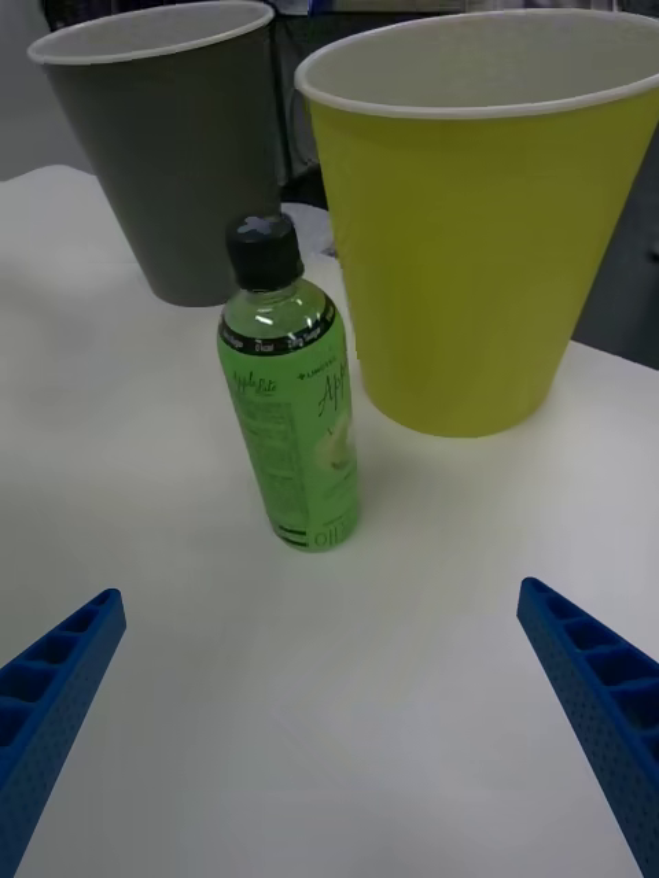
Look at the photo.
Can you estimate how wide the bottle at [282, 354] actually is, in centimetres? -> About 5.8 cm, judging by the image.
